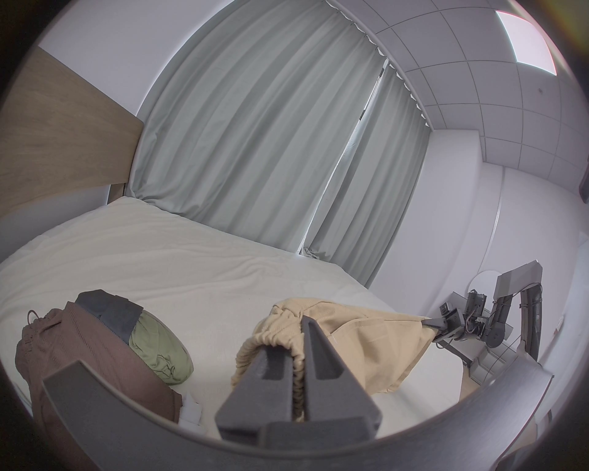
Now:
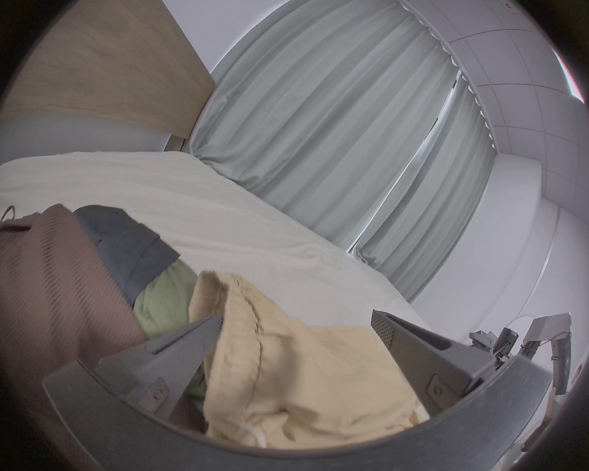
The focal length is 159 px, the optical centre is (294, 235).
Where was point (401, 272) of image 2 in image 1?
[353, 258]
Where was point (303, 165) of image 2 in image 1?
[237, 186]
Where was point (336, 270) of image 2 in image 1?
[277, 278]
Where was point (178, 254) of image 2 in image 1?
[141, 307]
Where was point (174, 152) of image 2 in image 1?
[118, 201]
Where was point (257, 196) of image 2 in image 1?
[201, 223]
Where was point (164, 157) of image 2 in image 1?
[110, 211]
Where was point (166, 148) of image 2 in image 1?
[109, 199]
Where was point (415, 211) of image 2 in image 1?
[353, 203]
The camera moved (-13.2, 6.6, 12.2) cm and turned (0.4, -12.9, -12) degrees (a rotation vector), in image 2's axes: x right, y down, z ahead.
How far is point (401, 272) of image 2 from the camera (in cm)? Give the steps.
Match in image 1: (353, 258)
Lens distortion: too large to triangulate
Depth ≈ 148.5 cm
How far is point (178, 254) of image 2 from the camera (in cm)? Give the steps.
Match in image 1: (141, 307)
Lens distortion: too large to triangulate
Depth ≈ 18.5 cm
